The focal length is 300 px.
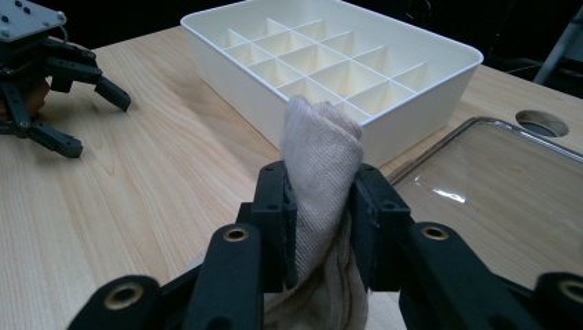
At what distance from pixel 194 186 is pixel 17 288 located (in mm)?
140

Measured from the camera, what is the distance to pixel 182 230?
240 mm

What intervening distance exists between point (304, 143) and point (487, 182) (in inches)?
9.65

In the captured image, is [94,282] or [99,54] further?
[99,54]

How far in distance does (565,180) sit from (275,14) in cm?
39.5

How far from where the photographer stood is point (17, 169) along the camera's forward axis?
29.5 cm

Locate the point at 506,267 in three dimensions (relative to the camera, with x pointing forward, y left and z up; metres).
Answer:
(0.211, -0.153, -0.073)

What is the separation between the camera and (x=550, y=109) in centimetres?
34.4

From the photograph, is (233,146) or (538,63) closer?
(233,146)

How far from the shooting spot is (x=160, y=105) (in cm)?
37.0

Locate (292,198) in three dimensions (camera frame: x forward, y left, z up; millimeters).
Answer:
(87, 0, -10)

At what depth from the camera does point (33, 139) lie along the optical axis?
0.276m

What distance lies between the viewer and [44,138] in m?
0.277

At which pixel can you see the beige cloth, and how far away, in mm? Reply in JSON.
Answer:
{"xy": [319, 165], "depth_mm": 89}

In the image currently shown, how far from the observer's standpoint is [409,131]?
10.44 inches

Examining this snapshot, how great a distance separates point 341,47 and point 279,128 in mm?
190

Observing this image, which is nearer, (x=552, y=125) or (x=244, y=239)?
(x=244, y=239)

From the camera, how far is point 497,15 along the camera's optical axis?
1540 mm
